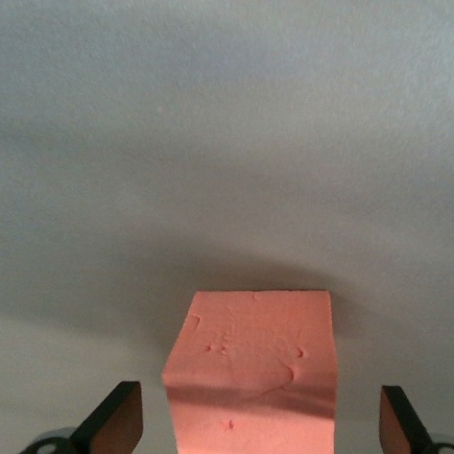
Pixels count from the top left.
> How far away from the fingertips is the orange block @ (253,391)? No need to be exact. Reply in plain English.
The gap is 4 cm.
